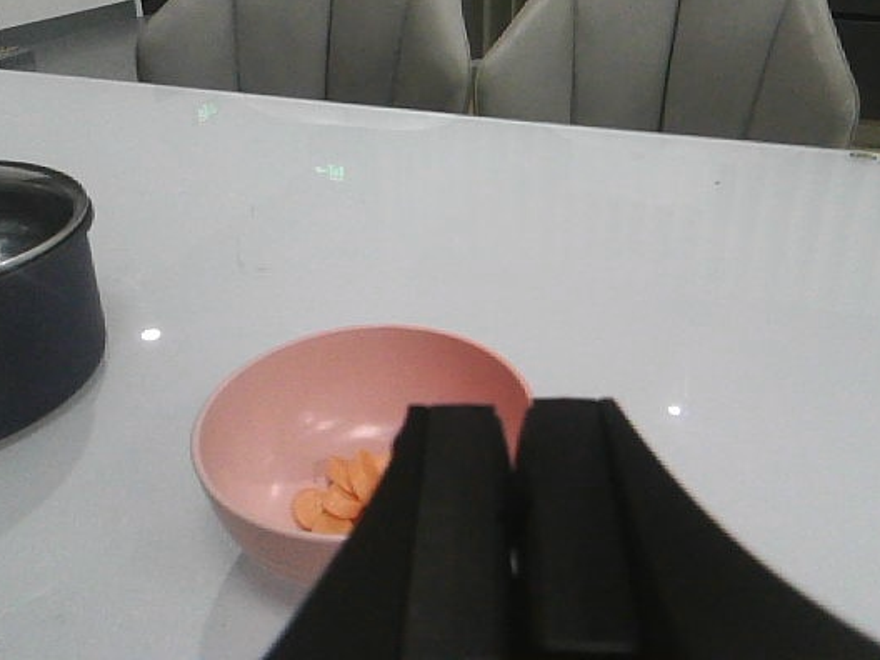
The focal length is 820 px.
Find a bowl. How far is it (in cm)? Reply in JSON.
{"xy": [267, 429], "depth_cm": 38.0}
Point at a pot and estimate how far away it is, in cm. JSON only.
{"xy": [24, 300], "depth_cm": 37.9}
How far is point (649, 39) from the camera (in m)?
1.133
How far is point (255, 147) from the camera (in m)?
0.794
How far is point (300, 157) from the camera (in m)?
0.773
